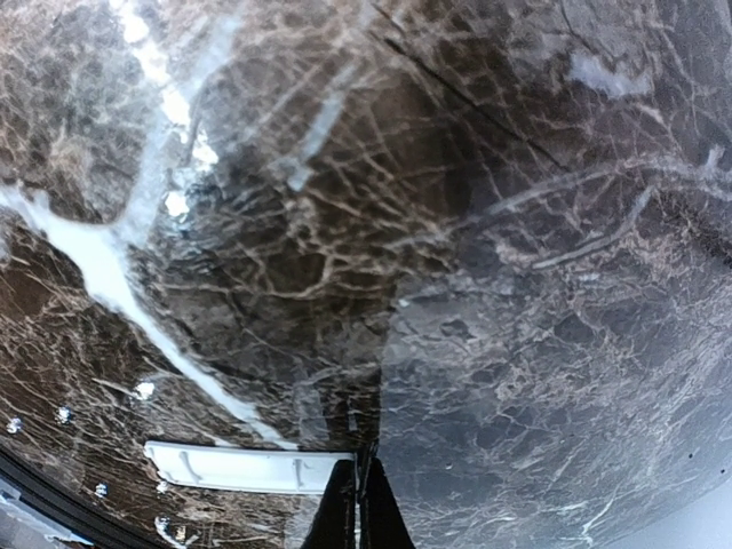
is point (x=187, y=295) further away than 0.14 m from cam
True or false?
False
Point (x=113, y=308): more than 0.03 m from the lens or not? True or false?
True
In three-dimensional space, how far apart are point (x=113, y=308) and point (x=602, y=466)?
Approximately 0.165 m
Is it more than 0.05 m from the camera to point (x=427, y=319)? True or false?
True
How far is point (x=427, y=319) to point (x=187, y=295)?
Approximately 0.041 m
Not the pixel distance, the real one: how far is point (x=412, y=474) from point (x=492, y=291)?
Approximately 0.067 m
